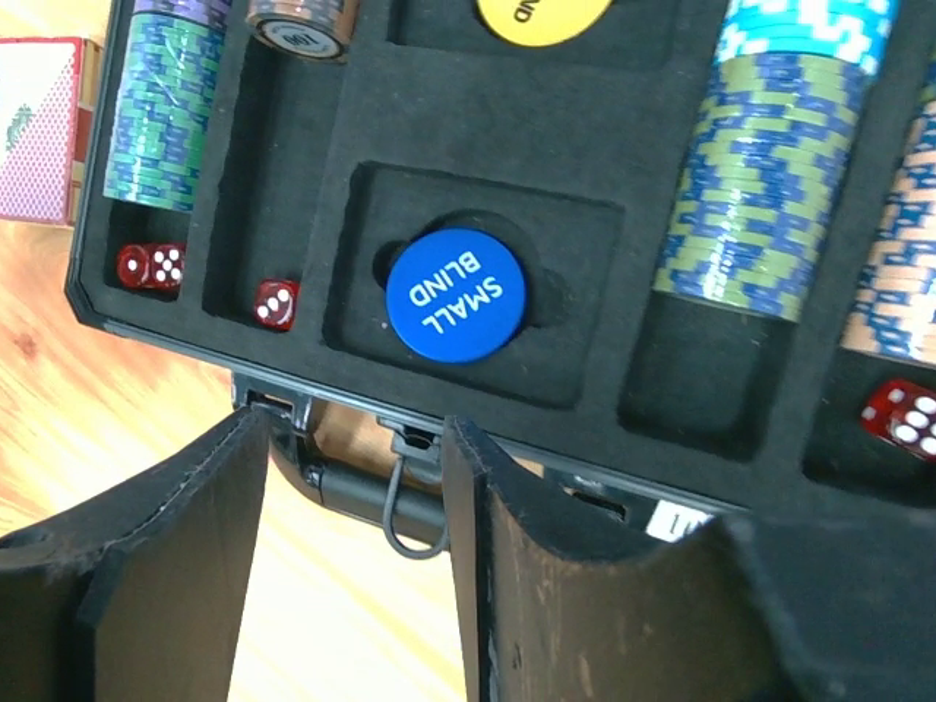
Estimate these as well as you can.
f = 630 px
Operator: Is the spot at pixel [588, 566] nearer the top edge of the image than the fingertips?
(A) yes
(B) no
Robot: (B)
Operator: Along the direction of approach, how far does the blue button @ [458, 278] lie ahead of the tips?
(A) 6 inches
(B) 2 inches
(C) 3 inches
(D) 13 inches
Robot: (C)
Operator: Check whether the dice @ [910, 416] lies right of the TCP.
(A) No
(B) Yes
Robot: (B)
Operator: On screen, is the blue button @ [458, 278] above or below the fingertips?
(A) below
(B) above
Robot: (B)
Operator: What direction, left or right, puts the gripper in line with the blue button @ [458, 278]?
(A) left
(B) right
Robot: (B)
